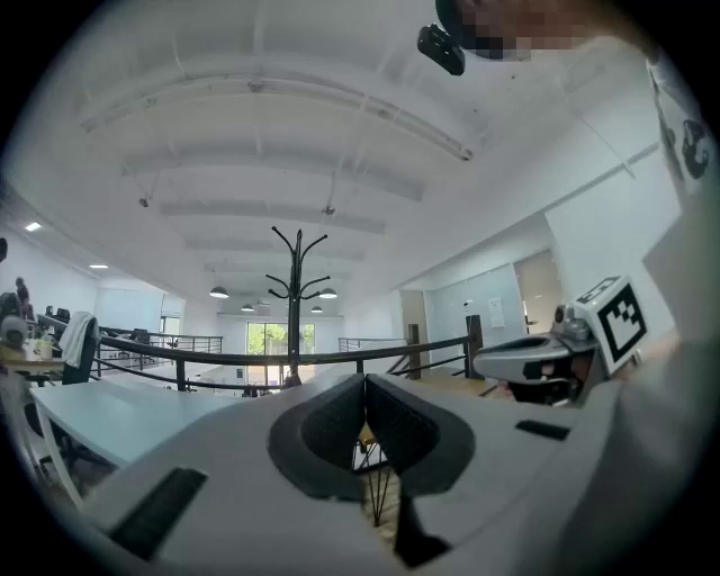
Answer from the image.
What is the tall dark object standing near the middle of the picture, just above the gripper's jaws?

It is a black coat rack with curved hooks.

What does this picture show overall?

A fisheye view from a gripper shows a bright white room with a high ceiling, a white table, dark railings and a green view through a far window.

What's the spatial distance between point 449,298 and the point near 295,296? Roughly is fine.

430 cm

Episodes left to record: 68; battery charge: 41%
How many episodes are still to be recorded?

There are 68 episodes left to record.

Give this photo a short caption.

Gripper view of a bright office

